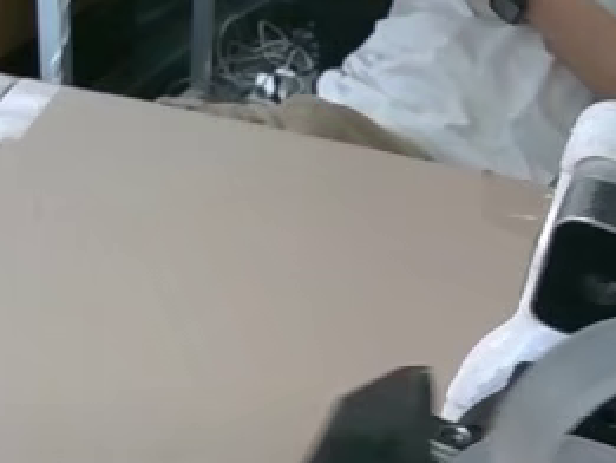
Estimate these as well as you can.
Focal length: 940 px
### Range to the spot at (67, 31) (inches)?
60.2 in

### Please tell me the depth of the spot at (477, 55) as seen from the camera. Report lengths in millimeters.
989 mm

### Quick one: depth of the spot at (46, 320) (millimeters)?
440 mm

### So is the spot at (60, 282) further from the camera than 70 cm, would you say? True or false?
False

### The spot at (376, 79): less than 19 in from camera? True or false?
False

